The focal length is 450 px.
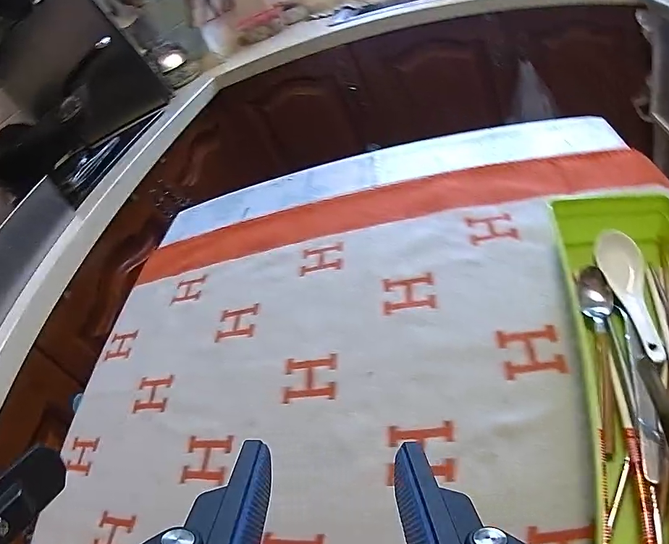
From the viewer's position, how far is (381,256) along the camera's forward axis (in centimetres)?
44.3

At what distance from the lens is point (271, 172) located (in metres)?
1.265

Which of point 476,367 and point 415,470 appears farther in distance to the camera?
point 476,367

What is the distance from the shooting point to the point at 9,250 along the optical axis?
52.8 centimetres

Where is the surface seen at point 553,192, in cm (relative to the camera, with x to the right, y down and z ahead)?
(23.0, -9.2, 42.7)

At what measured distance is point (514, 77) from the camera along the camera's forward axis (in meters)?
0.975

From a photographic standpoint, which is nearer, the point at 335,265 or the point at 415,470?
the point at 415,470

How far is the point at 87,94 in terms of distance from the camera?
810mm

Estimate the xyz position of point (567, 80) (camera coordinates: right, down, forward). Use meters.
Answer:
(0.583, -0.512, 0.946)

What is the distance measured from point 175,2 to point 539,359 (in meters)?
1.313

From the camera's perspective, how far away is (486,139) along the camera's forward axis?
555 millimetres

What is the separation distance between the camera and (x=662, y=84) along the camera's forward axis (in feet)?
2.593

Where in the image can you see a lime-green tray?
[565,227]

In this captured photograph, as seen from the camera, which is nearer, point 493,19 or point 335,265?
point 335,265

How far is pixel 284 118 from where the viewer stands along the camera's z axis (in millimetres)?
1147

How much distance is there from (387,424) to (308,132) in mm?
999

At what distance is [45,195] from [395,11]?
0.870 m

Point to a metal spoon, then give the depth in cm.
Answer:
(595,296), 29.5 cm

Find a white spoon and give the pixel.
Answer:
(628,277)

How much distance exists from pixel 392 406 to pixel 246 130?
3.406ft
